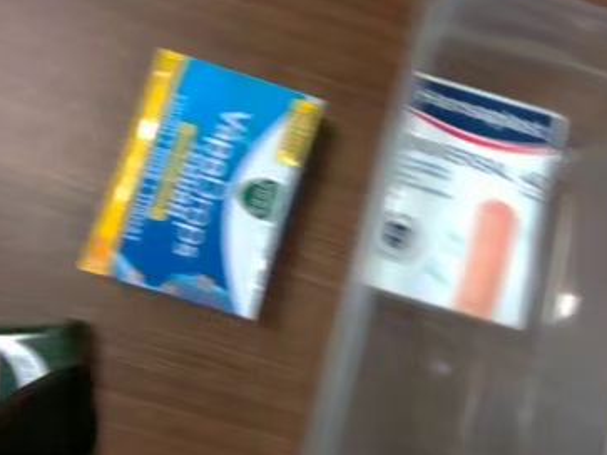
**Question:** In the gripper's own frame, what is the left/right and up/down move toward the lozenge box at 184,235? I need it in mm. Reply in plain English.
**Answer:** In the gripper frame, pointing the fingers straight at the lozenge box at 184,235 calls for a shift of 79 mm to the left and 50 mm down.

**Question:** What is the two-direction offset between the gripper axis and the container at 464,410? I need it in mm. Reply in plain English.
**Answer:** The sideways and vertical offset from the gripper's axis to the container at 464,410 is 56 mm to the right and 152 mm down.

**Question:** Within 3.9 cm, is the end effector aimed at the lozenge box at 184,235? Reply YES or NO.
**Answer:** NO

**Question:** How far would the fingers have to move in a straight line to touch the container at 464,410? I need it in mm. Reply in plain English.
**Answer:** From the fingertips, the distance to the container at 464,410 comes to 212 mm.

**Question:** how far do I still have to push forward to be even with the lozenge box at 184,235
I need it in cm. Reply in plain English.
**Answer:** The gripper's remaining advance to be level with the lozenge box at 184,235 is 14.5 cm.

